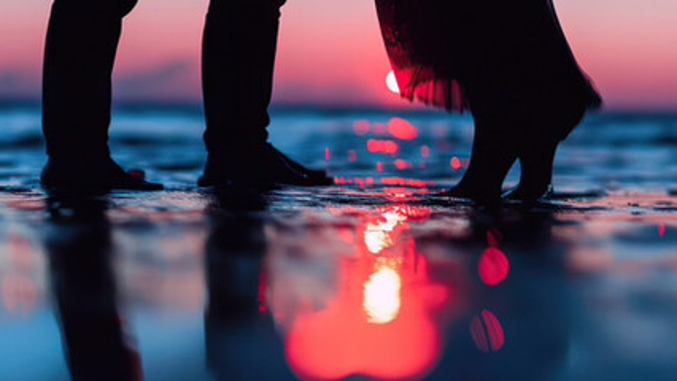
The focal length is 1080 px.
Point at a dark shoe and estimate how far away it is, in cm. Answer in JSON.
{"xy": [258, 169], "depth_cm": 239.7}
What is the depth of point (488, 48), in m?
1.953
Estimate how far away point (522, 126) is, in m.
1.982
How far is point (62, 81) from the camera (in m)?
2.135
